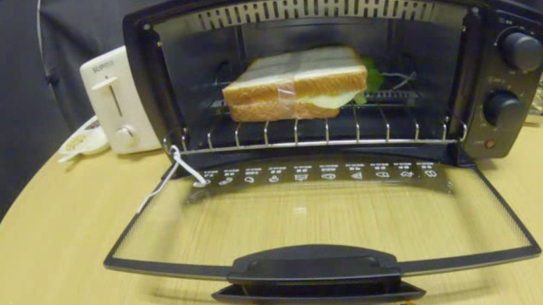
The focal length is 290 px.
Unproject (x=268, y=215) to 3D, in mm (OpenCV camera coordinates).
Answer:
(-3, 55, 214)

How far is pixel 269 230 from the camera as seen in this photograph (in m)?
0.20

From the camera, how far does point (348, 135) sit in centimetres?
23.3

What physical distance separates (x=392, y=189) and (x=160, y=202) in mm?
207

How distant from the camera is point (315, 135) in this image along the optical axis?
0.781 feet

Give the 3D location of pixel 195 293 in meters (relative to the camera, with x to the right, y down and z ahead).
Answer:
(-0.053, 0.098, 0.157)

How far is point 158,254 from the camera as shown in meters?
0.19

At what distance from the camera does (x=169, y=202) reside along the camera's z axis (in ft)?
0.81

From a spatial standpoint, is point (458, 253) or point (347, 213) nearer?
point (458, 253)

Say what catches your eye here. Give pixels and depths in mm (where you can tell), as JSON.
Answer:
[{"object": "white toaster", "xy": [118, 101], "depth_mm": 291}, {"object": "sandwich", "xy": [295, 84], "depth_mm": 194}, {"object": "rack", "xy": [327, 132]}, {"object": "black oven", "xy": [336, 71], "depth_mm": 191}]

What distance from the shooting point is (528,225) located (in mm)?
155

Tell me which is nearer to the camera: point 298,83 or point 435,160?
point 298,83

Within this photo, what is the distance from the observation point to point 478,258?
0.372 feet

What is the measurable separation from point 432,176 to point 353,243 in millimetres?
112

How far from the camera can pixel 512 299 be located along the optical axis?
0.345 feet

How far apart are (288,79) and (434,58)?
141 millimetres

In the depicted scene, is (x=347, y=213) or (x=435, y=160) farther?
(x=435, y=160)

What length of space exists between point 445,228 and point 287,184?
5.37 inches
